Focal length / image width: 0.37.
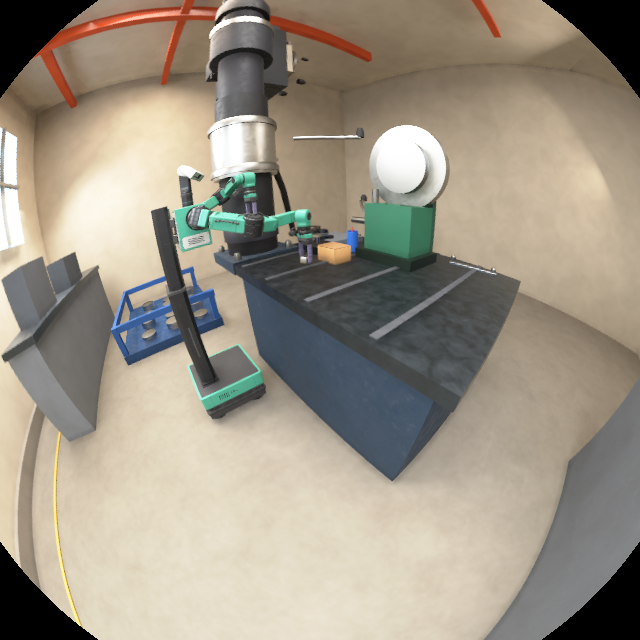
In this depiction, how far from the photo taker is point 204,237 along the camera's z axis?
97.9cm

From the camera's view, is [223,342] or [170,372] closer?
[170,372]

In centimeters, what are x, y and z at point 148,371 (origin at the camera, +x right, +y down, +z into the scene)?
(-160.8, 48.3, 175.4)

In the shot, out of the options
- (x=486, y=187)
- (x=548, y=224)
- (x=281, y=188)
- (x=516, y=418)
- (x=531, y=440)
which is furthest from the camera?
(x=486, y=187)

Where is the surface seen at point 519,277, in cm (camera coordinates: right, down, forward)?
(328.3, -69.9, 283.4)

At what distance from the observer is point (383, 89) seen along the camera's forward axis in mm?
3042

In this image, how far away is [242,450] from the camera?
1.178 m

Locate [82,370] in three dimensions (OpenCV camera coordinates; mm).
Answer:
(-2088, 444, 1267)

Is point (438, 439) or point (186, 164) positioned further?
point (186, 164)

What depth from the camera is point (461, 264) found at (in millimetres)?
1248

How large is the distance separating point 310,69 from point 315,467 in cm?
576.9

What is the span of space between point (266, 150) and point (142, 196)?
9.736 feet

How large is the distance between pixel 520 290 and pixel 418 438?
12.318 ft

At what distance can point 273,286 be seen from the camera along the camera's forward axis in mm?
1057

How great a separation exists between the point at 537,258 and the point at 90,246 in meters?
7.054

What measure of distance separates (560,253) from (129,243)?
22.175 ft

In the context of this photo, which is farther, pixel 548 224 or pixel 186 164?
pixel 186 164

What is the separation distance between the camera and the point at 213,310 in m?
2.296

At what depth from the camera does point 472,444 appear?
1.073 m

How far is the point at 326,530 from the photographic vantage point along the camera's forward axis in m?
0.779

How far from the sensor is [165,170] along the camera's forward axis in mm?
2664

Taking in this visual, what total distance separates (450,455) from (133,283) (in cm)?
460.3

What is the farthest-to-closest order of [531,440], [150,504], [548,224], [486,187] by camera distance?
[486,187], [548,224], [531,440], [150,504]
